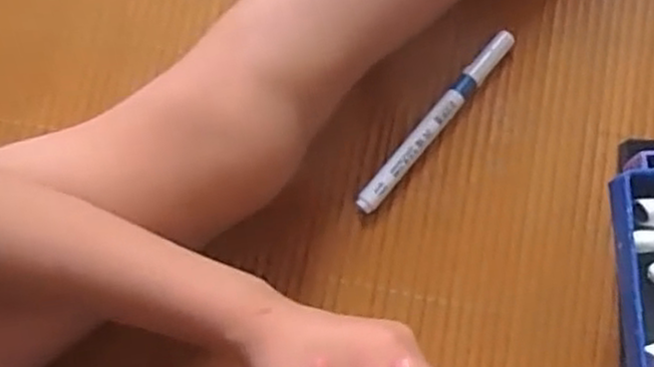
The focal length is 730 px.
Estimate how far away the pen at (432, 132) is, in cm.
43.4
